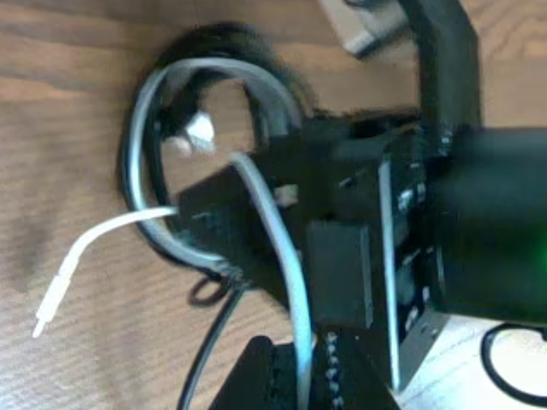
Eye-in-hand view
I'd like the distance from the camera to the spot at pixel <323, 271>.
139 mm

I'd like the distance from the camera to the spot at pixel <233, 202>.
189 mm

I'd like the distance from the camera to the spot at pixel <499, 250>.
136 mm

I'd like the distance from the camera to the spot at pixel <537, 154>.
137 mm

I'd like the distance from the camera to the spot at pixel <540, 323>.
141 mm

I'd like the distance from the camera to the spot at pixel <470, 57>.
162 mm

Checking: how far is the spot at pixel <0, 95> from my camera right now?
229 mm

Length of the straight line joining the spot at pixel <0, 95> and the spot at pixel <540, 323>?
212 mm

